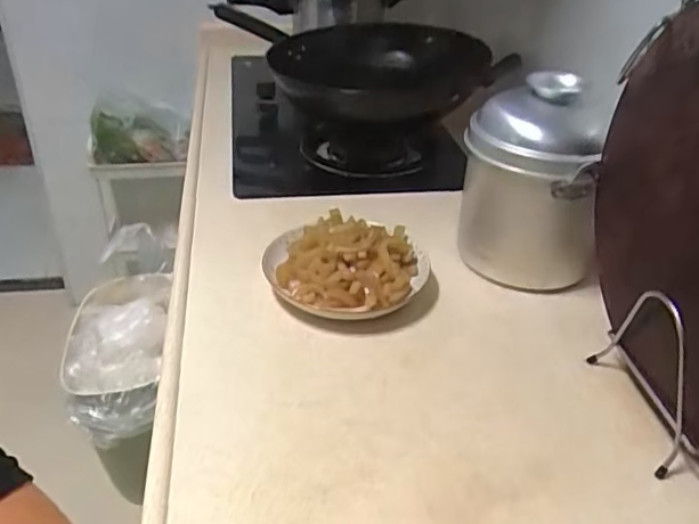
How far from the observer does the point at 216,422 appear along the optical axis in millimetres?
633

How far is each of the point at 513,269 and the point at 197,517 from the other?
512 millimetres

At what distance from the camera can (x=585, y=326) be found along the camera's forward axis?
2.525ft

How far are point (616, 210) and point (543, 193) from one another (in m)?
0.088

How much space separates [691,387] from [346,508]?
329 mm

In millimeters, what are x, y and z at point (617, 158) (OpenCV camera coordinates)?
(287, -111, 698)

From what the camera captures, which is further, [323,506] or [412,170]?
[412,170]

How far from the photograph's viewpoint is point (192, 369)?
71.1 cm

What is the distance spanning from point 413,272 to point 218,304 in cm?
24.6

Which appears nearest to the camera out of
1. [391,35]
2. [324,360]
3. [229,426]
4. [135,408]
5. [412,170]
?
[229,426]

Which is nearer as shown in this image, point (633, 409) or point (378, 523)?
point (378, 523)

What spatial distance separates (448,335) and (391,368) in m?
0.098

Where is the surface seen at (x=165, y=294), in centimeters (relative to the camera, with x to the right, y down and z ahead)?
(-29.1, 5.2, 103.2)

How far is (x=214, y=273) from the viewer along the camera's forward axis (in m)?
0.863

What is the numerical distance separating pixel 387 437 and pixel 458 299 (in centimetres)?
26.3

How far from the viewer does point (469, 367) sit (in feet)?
2.365

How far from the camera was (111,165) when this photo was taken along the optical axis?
193.3 centimetres

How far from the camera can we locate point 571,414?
2.130 feet

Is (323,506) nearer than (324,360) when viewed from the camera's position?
Yes

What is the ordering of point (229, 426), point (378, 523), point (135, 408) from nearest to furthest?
point (378, 523) < point (229, 426) < point (135, 408)

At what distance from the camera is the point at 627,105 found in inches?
26.62

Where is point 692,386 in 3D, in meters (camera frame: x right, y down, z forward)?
(0.311, 0.113, 0.590)

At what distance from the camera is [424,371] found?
2.304 ft
